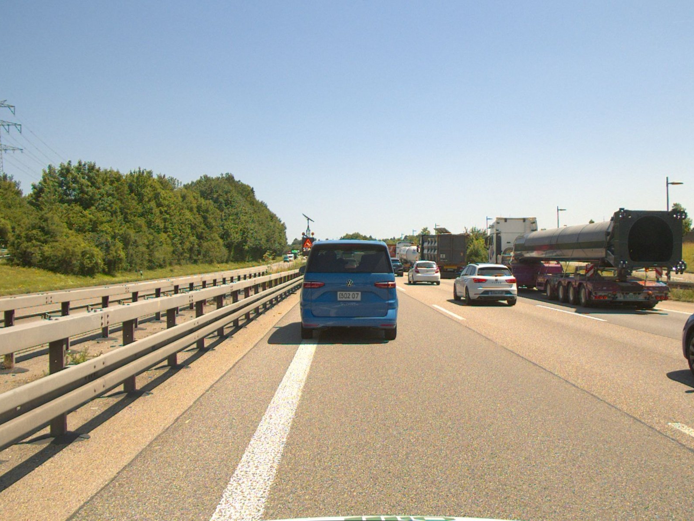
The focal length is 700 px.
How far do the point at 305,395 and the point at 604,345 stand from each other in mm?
7053

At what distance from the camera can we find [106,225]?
79.3 metres

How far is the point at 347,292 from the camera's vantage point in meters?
12.9

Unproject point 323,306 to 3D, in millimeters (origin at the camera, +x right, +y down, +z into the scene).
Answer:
(-426, 793, 12781)

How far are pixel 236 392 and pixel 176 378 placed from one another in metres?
1.42

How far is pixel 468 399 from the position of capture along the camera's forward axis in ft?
25.2

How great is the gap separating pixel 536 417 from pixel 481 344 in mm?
5894

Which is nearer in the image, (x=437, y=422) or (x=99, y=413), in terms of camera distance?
(x=437, y=422)

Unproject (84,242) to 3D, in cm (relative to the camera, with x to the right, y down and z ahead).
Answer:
(-2818, -178, 7591)

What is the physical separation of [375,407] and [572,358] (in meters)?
4.93

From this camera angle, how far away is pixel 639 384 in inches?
342

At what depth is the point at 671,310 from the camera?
2224cm

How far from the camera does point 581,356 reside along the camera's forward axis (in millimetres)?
11230

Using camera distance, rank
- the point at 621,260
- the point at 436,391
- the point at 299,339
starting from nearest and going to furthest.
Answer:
the point at 436,391 < the point at 299,339 < the point at 621,260

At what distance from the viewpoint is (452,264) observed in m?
59.5

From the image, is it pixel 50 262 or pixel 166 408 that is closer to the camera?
pixel 166 408

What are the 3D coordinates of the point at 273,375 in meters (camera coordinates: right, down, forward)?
(-0.97, 1.45, 9.33)

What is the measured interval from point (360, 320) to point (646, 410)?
6241 mm

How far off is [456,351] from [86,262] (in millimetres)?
63677

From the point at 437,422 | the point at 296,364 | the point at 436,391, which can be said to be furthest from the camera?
the point at 296,364

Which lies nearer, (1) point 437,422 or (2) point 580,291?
(1) point 437,422

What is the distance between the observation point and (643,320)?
1806 cm

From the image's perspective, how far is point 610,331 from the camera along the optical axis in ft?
50.1
